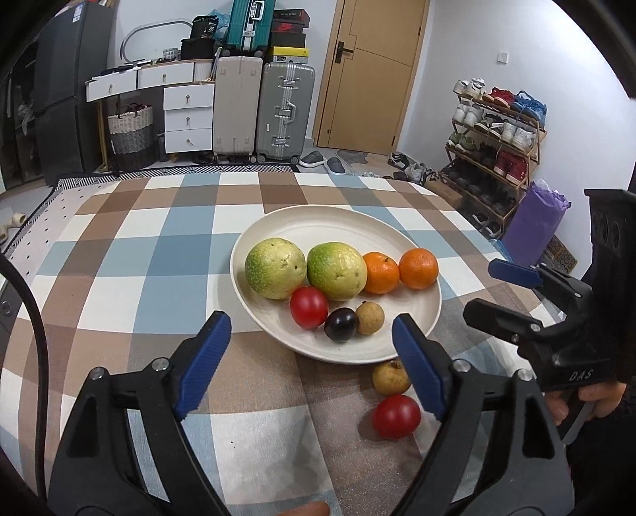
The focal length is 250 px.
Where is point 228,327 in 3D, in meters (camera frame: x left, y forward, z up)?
(0.038, 0.103, -0.036)

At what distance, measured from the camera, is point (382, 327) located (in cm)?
22.7

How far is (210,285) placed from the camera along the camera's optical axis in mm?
237

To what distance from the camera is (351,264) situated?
0.704 feet

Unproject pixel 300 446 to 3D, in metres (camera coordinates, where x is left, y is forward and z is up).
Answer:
(0.008, 0.132, -0.142)

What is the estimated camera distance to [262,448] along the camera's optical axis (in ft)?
0.41

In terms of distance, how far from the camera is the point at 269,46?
1.34 m

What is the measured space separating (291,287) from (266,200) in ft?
0.73

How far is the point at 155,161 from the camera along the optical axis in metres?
1.60

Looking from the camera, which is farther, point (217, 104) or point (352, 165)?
point (352, 165)

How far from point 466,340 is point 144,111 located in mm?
2045

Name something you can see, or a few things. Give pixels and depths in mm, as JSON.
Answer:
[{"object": "dark plum", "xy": [341, 324], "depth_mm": 194}, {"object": "plate", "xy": [407, 303], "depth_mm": 254}, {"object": "counter", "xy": [119, 278], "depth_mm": 213}]

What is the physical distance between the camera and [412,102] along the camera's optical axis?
8.438 ft

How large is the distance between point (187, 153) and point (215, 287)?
5.966ft

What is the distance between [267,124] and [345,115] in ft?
4.51

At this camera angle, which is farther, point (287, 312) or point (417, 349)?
point (287, 312)

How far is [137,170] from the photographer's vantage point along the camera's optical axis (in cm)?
147.4

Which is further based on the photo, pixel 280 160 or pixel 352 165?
pixel 352 165
